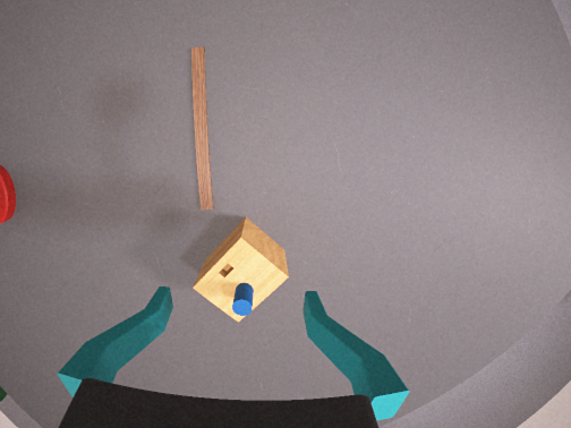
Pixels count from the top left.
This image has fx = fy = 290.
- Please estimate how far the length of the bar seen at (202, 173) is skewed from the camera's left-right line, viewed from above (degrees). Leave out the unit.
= 89
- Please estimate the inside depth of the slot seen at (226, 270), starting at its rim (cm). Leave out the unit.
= 1.3
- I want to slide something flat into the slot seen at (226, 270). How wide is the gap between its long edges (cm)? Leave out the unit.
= 0.8
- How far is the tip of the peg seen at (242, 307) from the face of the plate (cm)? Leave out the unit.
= 3.0
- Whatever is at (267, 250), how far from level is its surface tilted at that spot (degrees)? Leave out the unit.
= 90
